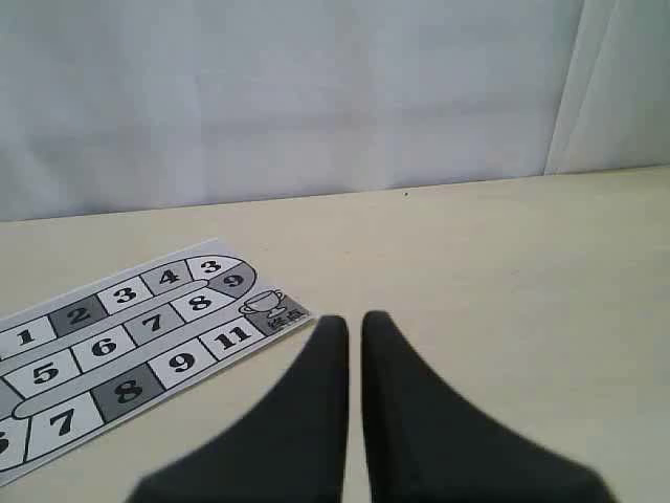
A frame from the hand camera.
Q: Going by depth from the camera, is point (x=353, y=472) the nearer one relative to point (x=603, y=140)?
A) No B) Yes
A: B
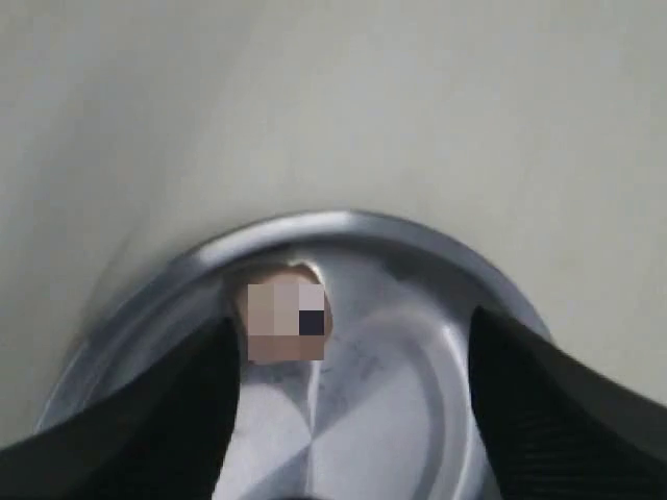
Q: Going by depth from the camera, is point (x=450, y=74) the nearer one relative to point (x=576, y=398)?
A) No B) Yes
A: A
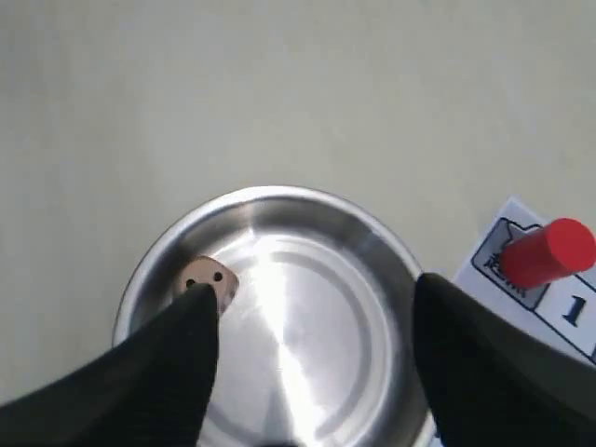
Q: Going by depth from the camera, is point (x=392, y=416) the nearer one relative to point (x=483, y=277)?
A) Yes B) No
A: A
